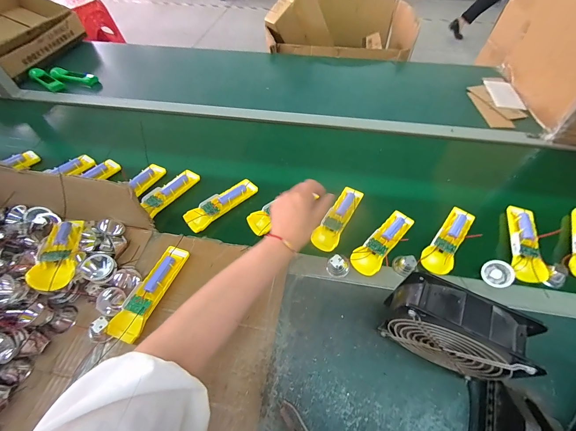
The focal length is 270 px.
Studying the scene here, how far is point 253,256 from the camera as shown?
1.165 ft

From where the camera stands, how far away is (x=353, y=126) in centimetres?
74.8

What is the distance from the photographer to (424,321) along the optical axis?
0.309m

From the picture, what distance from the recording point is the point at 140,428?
19.9 cm

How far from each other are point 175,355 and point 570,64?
937 millimetres

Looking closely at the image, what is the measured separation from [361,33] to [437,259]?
1.221 meters

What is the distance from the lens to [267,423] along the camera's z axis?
34.3cm

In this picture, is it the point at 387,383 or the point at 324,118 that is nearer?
the point at 387,383

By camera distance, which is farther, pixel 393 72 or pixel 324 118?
pixel 393 72

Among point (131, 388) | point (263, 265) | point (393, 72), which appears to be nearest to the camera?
point (131, 388)

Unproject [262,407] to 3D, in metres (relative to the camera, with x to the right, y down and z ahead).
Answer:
(-0.034, 0.255, 0.352)

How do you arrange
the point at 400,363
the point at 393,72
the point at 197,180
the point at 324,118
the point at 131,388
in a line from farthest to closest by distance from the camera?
1. the point at 393,72
2. the point at 324,118
3. the point at 197,180
4. the point at 400,363
5. the point at 131,388

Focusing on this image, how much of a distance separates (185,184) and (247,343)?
350 millimetres

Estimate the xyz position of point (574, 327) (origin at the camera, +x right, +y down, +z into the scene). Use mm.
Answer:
(437, 172, 408)

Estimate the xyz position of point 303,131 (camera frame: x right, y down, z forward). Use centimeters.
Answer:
(4.6, -25.4, 80.9)

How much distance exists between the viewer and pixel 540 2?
0.675m

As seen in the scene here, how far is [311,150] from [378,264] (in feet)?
1.597

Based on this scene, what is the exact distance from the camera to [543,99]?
2.201 feet

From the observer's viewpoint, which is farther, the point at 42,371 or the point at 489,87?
the point at 489,87

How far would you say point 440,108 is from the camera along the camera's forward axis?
73.5 centimetres

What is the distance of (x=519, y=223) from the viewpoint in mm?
507

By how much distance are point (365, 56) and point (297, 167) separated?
45.9 cm
